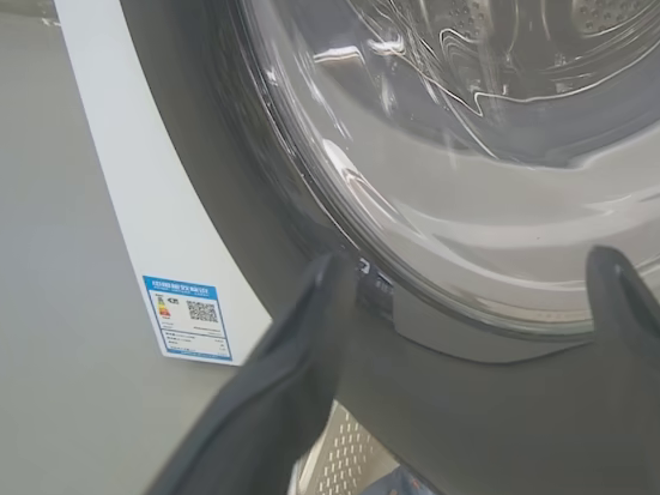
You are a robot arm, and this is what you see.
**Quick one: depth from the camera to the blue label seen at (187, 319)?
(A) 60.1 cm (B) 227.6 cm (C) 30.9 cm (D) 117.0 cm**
(A) 60.1 cm

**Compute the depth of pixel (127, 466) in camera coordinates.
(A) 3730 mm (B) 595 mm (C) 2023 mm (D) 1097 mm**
(B) 595 mm

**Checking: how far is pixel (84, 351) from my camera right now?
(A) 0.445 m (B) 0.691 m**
(B) 0.691 m

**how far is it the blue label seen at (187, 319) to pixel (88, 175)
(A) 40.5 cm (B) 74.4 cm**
(A) 40.5 cm

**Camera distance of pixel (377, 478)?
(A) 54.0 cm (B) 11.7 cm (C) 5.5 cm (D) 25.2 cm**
(A) 54.0 cm

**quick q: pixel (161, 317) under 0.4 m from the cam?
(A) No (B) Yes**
(A) No

